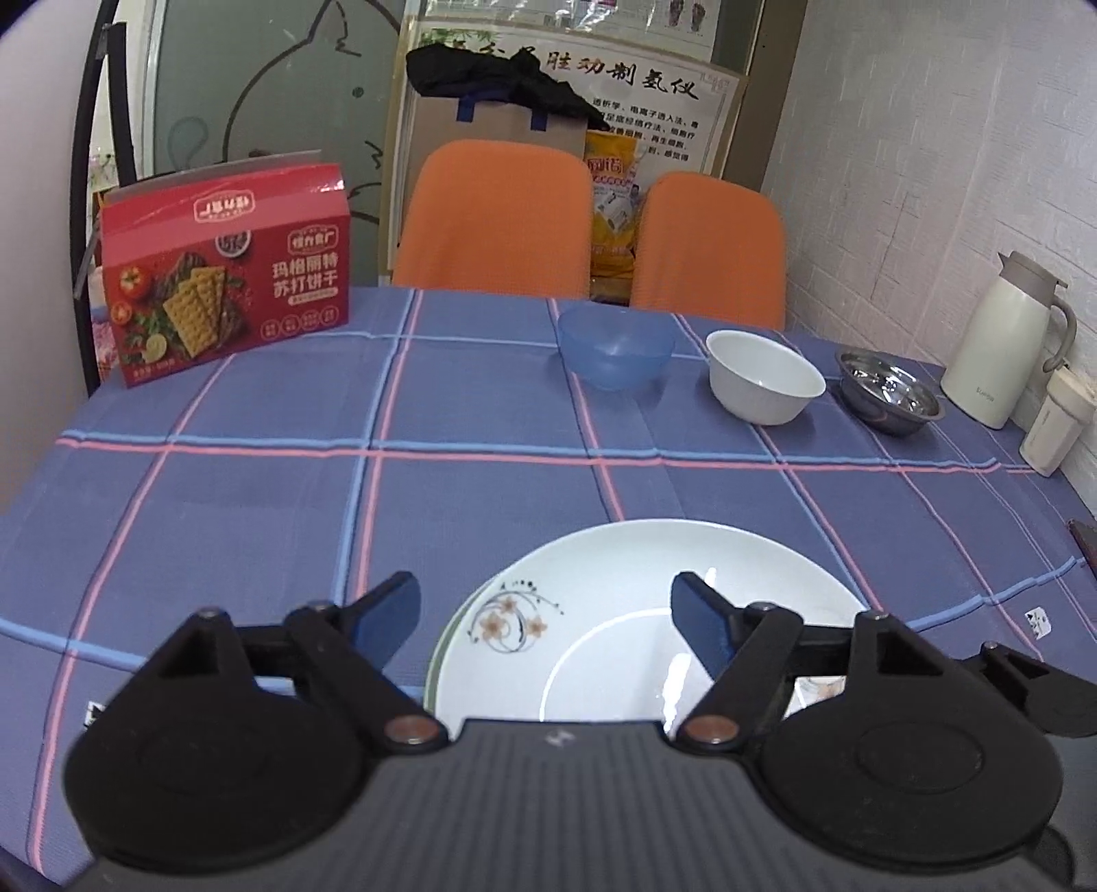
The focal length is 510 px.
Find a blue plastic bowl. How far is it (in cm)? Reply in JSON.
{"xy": [634, 354], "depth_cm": 43.0}
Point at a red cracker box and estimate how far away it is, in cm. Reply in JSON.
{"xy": [226, 258], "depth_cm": 31.7}
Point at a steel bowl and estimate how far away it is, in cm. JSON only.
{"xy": [889, 413], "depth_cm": 42.9}
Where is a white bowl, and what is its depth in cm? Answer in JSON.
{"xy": [752, 394], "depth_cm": 38.5}
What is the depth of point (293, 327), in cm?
39.7
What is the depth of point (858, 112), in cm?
85.1
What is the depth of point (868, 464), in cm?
40.4
